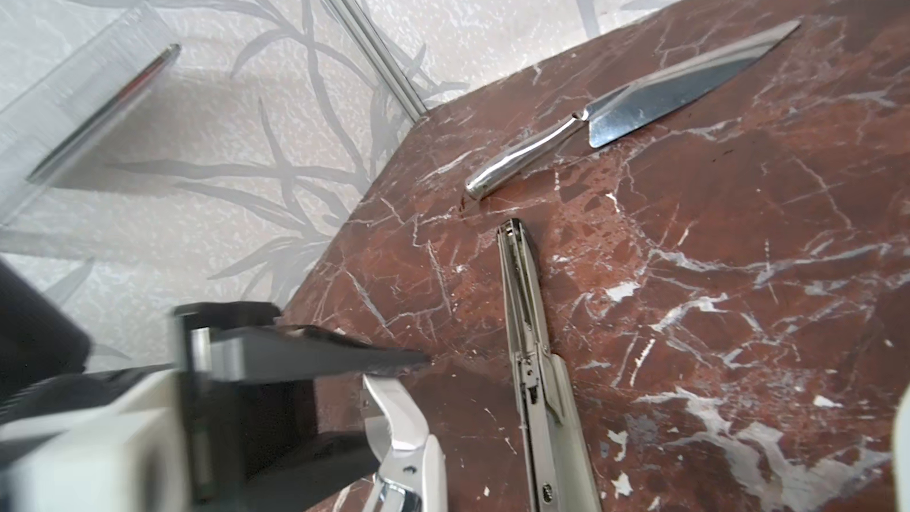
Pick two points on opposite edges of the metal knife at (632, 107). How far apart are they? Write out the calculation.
Physical size: about 4.0 cm
Edges: (622, 86), (642, 125)
Size in pixels = sqrt((642 - 622)^2 + (125 - 86)^2) = 44 px
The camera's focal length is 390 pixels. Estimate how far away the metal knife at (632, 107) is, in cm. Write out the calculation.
Depth = focal length * physical size / size in pixels = 390 * 4.0 / 44 = 35.5 cm
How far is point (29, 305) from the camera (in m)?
0.160
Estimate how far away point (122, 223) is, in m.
0.580
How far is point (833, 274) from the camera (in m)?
0.201
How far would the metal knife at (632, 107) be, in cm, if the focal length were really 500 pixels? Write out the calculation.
Depth = focal length * physical size / size in pixels = 500 * 4.0 / 44 = 45.5 cm
